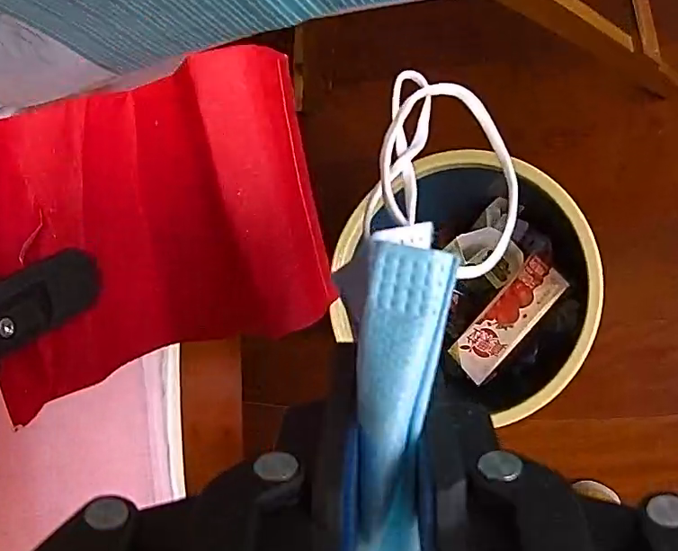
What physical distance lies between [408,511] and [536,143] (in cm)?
65.2

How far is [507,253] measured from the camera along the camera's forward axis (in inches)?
21.51

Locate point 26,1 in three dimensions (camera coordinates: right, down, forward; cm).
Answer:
(-13.5, -11.0, 18.3)

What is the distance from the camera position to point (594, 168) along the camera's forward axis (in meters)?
0.63

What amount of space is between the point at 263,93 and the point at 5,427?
381 millimetres

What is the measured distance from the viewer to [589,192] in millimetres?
630

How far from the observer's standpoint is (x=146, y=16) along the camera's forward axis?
0.20m

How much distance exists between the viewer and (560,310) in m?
0.50

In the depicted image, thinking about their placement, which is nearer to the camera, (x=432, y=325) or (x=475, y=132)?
(x=432, y=325)

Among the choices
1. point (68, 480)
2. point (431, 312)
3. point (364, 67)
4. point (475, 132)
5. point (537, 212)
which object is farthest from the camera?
point (364, 67)

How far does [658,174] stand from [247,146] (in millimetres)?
610

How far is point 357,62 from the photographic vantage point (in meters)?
0.78

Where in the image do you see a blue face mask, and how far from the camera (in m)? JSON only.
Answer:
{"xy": [400, 342], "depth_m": 0.091}

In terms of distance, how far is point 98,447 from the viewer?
1.477ft

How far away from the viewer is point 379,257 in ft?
0.31

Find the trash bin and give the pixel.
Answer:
(569, 307)

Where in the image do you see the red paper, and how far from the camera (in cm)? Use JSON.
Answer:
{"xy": [138, 216], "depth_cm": 15.9}

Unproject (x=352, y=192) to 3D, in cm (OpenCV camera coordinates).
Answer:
(1.8, -11.7, 77.3)

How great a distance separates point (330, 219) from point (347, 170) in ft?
0.25
